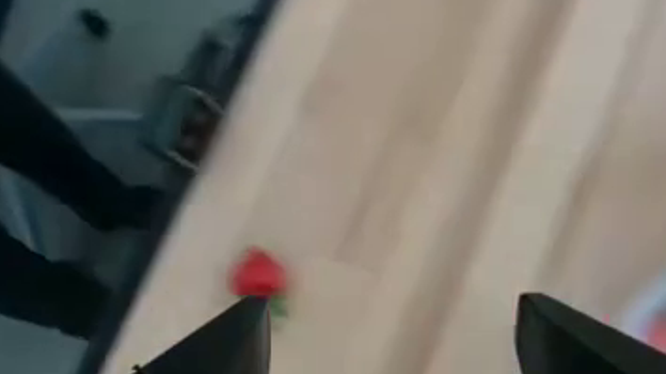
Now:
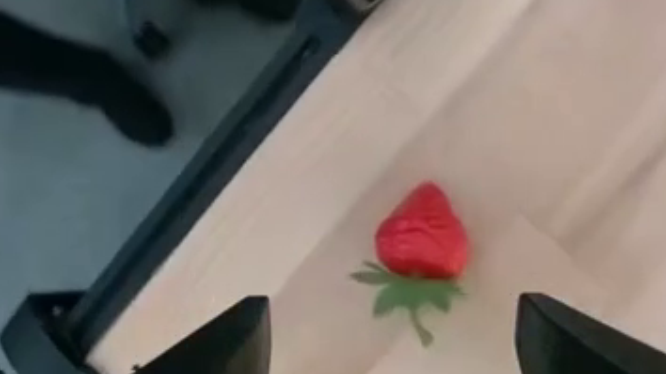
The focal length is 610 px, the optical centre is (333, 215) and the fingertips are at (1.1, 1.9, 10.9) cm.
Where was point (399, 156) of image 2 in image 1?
[237, 238]
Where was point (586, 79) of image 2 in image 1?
[322, 168]
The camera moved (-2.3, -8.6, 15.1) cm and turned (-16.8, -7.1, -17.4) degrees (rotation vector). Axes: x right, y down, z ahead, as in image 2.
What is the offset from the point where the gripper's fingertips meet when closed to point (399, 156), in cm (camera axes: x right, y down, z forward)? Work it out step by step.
Same point in image 1: (237, 238)
Lens distortion: small
Without the rotation = (237, 238) rotated by (16.8, 7.1, 17.4) degrees = (336, 40)
Disparity in y = 40 - 156 = -116 px
Pixels from centre = 40 - 215 = -175 px
Depth = (focal length · move down - pixels from centre · move ahead) / disparity = (610 · (-8.6) - (-175) · 15.1) / (-116) = (-5246 - (-2642.5)) / (-116) = -2603.5 / (-116) = 22.4 cm
Right of the camera = (x - centre x) · depth / focal length = (399 - 333) · 22.4 / 610 = 2.4 cm
Down from the camera = (y - centre y) · depth / focal length = (156 - 215) · 22.4 / 610 = -2.2 cm
From the fingertips = (right, down, depth) - fingertips = (2.4, -2.2, 22.4) - (1.1, 1.9, 10.9) = (1.3, -4.1, 11.5) cm
Between the fingers? no
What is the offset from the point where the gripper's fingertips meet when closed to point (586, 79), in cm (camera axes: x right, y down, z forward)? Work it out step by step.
Same point in image 1: (322, 168)
Lens distortion: small
Without the rotation = (322, 168) rotated by (16.8, 7.1, 17.4) degrees = (443, -9)
Disparity in x = 443 - 586 = -143 px
Pixels from centre = 443 - 333 = 110 px
Depth = (focal length · move right - pixels from centre · move ahead) / disparity = (610 · (-2.3) - 110 · 15.1) / (-143) = (-1403 - 1661) / (-143) = -3064 / (-143) = 21.4 cm
Right of the camera = (x - centre x) · depth / focal length = (586 - 333) · 21.4 / 610 = 8.9 cm
Down from the camera = (y - centre y) · depth / focal length = (79 - 215) · 21.4 / 610 = -4.8 cm
From the fingertips = (right, down, depth) - fingertips = (8.9, -4.8, 21.4) - (1.1, 1.9, 10.9) = (7.8, -6.7, 10.5) cm
Between the fingers? no
